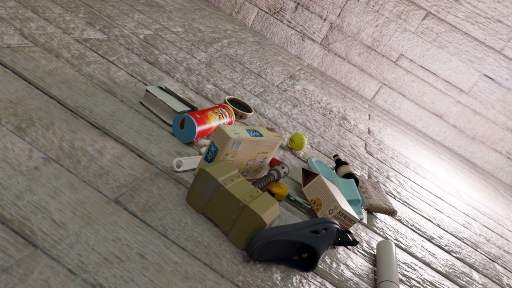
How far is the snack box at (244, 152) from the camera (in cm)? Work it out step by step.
Edge pixels: (194, 173), (282, 138)
True size across the line of sight ≈ 24.6 cm
Size in the image = √((282 - 194)² + (173 - 138)²) = 95 px
Focal length ≈ 370 px
Distance from the camera = focal length × true size / size in the image = 370 × 24.6 / 95 = 95.8 cm
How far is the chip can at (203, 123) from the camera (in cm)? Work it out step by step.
Edge pixels: (172, 131), (234, 114)
True size across the line of sight ≈ 19.2 cm
Size in the image = √((234 - 172)² + (131 - 114)²) = 64 px
Distance from the camera = focal length × true size / size in the image = 370 × 19.2 / 64 = 111.0 cm
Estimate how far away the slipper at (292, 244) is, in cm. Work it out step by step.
Edge pixels: (245, 251), (340, 233)
True size across the line of sight ≈ 21.0 cm
Size in the image = √((340 - 245)² + (251 - 233)²) = 97 px
Distance from the camera = focal length × true size / size in the image = 370 × 21.0 / 97 = 80.1 cm
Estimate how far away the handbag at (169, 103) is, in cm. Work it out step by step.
Edge pixels: (140, 100), (197, 109)
True size across the line of sight ≈ 17.9 cm
Size in the image = √((197 - 140)² + (109 - 100)²) = 58 px
Distance from the camera = focal length × true size / size in the image = 370 × 17.9 / 58 = 114.2 cm
